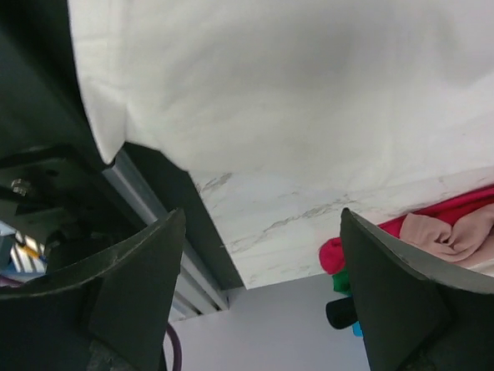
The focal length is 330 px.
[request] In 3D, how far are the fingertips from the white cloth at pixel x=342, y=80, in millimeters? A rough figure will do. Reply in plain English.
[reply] Straight-line range from the fingertips to the white cloth at pixel x=342, y=80: 86 mm.
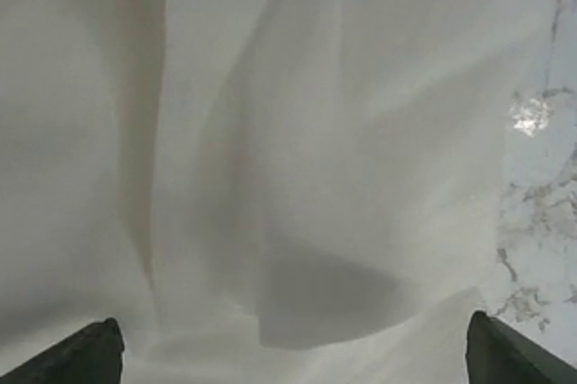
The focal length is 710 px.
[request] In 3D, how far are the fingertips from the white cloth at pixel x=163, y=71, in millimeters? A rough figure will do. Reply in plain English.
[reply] Straight-line range from the fingertips to the white cloth: 62 mm.
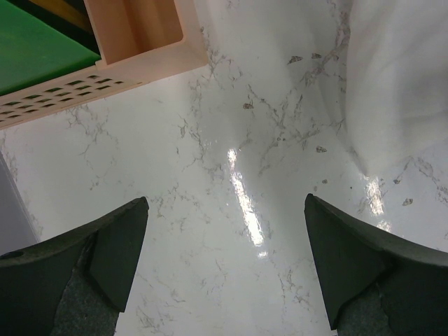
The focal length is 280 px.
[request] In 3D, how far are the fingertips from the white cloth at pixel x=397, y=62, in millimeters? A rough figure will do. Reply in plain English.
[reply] Straight-line range from the fingertips to the white cloth: 218 mm.
